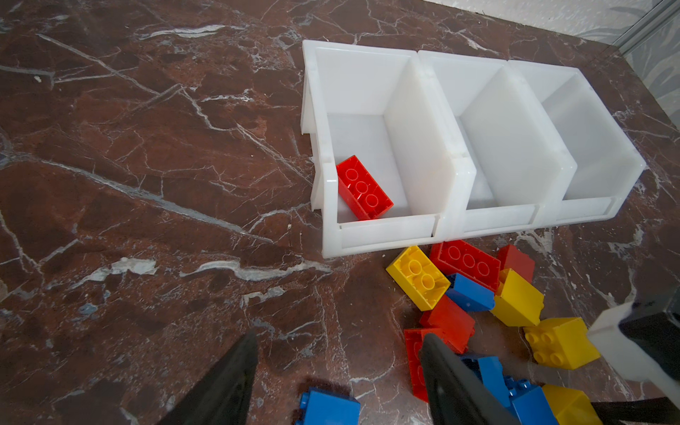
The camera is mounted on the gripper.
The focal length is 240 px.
**Question:** In an image editor, if I drag the gripper horizontally until it overlaps the yellow brick at column 423, row 282, which direction, left or right, do I drag?
**Answer:** right

**Question:** Cropping in from just one edge, from which edge, bottom or top, would the blue lego at column 327, row 408 survive longer than the red lego at column 360, row 191?
**Answer:** top

